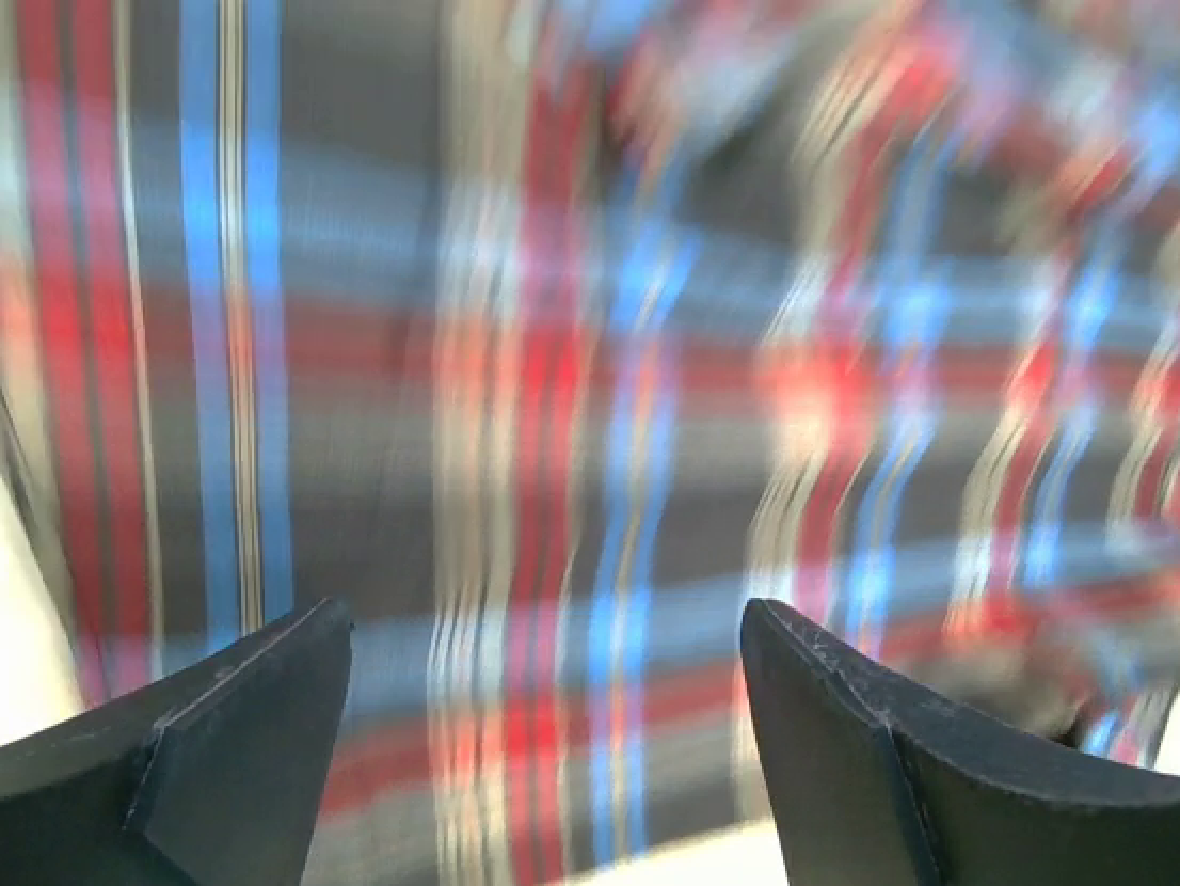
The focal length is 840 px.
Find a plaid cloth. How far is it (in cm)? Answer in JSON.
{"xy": [331, 310], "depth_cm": 21.3}
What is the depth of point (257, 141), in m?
0.198
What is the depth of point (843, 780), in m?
0.096
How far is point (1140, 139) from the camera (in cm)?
36.1
